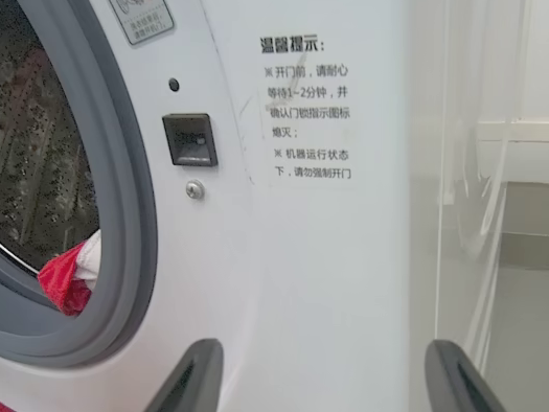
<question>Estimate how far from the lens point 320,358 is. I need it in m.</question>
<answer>0.212</answer>
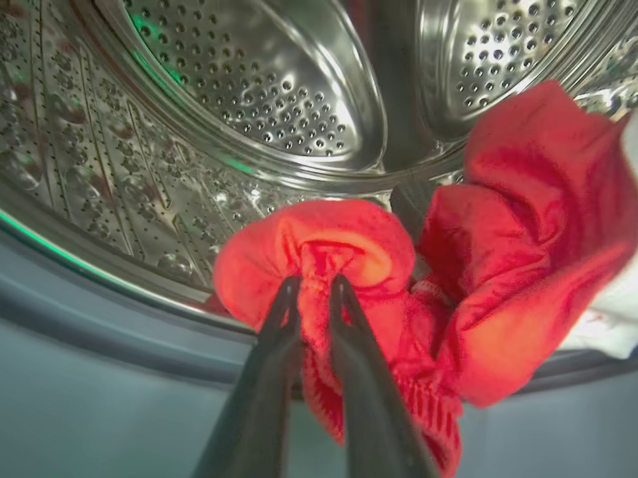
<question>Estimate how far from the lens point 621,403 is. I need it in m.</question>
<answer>0.119</answer>
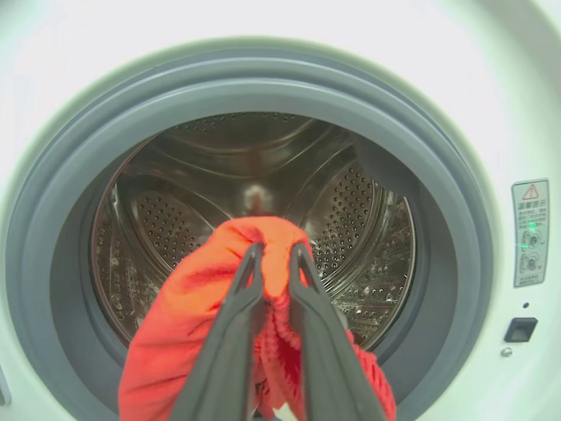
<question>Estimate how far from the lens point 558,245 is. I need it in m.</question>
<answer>0.189</answer>
